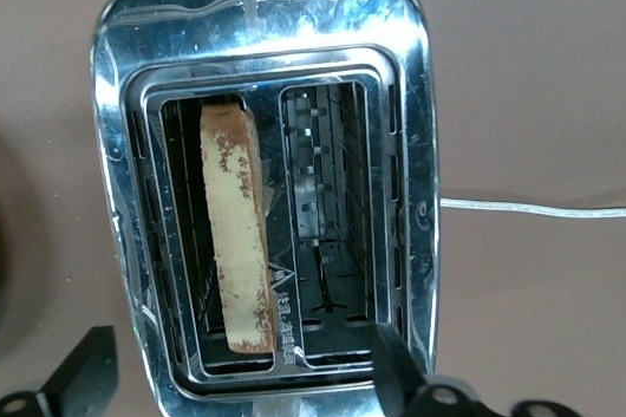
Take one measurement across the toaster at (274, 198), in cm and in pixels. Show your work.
True span ≈ 15.1 cm
Edges: (110, 213), (437, 184)
Span in pixels = √((437 - 110)² + (213 - 184)²) = 328 px
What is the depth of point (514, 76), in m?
0.368
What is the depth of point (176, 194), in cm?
21.0
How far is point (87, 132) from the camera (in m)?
0.382
